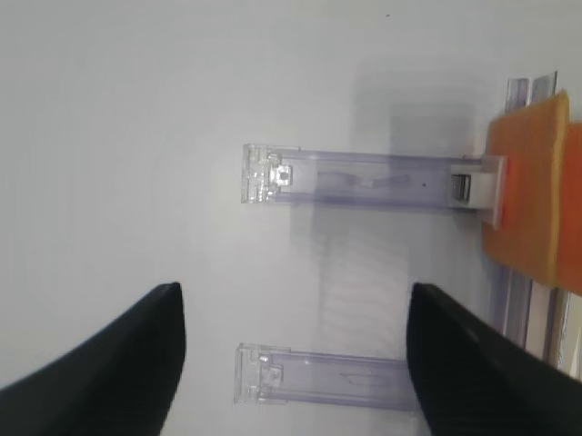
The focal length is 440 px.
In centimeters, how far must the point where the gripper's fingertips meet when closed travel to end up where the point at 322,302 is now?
19.2

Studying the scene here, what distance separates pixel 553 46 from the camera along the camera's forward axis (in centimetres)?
27.4

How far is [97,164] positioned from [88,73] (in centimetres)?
6.3

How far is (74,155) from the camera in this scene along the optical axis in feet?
1.03

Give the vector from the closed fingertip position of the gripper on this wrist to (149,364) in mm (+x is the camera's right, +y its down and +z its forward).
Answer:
(-31, 7, -28)

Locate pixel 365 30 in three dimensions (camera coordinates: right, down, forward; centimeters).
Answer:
(4.7, -10.7, 28.6)

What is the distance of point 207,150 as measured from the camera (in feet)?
1.00

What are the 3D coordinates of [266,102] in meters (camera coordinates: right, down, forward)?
(-0.017, -0.064, 0.297)

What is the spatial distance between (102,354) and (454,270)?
25.9 centimetres

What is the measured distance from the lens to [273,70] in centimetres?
29.5

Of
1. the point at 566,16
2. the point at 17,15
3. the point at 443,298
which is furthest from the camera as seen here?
the point at 17,15

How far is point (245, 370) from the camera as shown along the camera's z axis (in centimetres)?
31.7

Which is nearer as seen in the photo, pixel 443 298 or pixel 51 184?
pixel 443 298

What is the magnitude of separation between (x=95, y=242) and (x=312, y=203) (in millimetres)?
157

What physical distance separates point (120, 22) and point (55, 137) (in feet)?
0.30

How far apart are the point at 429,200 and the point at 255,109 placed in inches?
5.11

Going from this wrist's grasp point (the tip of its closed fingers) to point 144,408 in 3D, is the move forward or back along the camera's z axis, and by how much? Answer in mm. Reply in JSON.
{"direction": "back", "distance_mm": 30}

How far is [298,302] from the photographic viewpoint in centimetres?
30.9

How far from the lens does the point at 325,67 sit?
291 mm

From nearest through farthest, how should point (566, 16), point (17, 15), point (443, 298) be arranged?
point (443, 298) → point (566, 16) → point (17, 15)

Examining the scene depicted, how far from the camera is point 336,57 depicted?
0.29 metres

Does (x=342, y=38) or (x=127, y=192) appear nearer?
(x=342, y=38)

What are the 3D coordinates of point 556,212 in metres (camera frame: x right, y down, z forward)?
(0.111, 0.006, 0.189)

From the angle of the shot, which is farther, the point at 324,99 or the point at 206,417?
the point at 206,417

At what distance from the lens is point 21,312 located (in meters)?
0.33

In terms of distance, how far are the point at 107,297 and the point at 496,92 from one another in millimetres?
296

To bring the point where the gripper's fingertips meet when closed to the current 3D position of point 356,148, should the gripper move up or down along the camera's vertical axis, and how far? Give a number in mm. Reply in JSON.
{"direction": "up", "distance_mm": 61}
